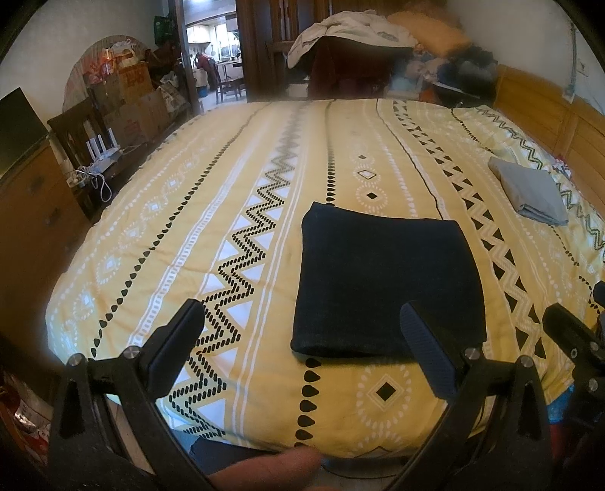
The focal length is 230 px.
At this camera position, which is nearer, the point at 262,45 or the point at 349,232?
the point at 349,232

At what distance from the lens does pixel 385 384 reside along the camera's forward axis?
22.2cm

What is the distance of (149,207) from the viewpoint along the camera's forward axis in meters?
0.48

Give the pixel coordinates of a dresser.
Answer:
(34,211)

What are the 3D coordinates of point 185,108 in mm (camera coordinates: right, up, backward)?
(-983, 1134, -1609)

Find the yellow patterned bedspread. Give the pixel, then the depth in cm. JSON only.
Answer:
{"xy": [234, 196], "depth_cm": 49.5}

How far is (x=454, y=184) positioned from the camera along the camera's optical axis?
532mm

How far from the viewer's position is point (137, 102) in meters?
1.01

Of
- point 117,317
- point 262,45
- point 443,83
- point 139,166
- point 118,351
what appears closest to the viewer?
point 118,351

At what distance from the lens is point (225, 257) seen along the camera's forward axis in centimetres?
36.8

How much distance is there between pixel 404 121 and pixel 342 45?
0.77 meters

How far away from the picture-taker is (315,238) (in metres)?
0.36

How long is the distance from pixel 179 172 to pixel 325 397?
2.100 ft

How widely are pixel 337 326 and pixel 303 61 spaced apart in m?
1.68

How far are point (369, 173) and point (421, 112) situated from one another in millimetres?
819

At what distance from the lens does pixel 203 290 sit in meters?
0.32

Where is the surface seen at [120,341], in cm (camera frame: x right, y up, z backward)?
(-27.1, -15.5, -24.9)

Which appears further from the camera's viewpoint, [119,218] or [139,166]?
[139,166]

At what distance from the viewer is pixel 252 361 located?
242 mm
